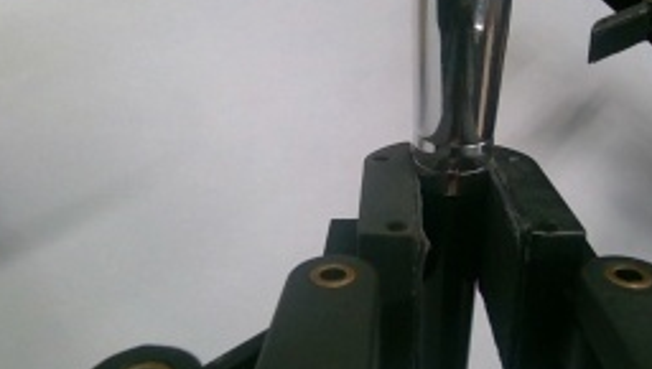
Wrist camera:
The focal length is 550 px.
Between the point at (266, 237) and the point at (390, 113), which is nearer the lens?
The point at (266, 237).
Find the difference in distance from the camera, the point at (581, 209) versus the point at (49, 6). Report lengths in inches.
2.7 inches.
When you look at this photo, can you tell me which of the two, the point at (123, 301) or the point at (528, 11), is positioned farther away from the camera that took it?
The point at (528, 11).
